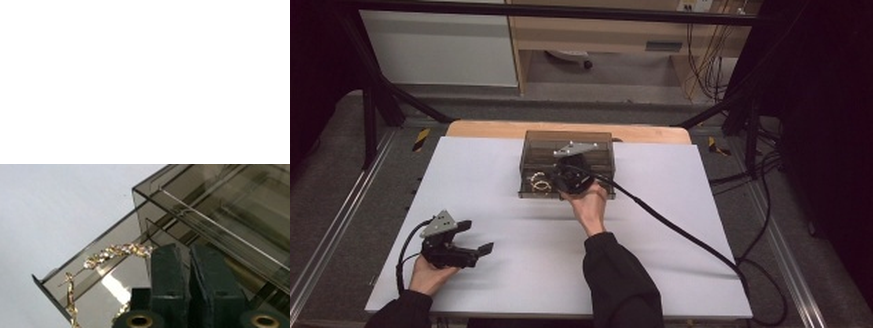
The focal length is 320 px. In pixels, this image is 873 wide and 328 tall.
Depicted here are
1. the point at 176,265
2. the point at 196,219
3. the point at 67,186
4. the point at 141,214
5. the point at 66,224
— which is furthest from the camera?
the point at 67,186

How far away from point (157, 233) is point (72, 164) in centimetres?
23.2

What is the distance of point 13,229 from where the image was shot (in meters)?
0.316

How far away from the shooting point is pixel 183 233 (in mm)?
160

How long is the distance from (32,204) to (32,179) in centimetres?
4.2

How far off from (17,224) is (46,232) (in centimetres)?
3.5

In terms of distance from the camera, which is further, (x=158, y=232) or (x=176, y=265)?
(x=158, y=232)

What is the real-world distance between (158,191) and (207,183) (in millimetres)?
48

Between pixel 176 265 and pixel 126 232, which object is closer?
pixel 176 265

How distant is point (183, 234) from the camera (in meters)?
0.160

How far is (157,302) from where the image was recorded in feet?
0.249

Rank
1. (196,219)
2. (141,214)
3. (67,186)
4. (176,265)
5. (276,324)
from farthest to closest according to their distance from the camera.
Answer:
(67,186) > (141,214) > (196,219) > (176,265) > (276,324)

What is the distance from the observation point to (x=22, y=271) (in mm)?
281

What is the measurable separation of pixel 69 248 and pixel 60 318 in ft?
0.231

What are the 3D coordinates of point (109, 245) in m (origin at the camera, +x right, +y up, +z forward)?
(-0.018, 0.000, 0.166)

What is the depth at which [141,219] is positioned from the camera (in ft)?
0.572

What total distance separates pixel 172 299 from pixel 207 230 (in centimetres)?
7.7

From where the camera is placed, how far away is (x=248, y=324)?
0.222 feet

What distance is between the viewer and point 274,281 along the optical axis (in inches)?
4.88

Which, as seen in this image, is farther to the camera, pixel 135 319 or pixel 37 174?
pixel 37 174

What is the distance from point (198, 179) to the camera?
0.192 m

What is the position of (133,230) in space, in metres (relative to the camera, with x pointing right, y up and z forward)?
(-0.006, 0.008, 0.177)

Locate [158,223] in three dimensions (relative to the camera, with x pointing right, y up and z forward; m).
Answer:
(0.008, 0.012, 0.170)
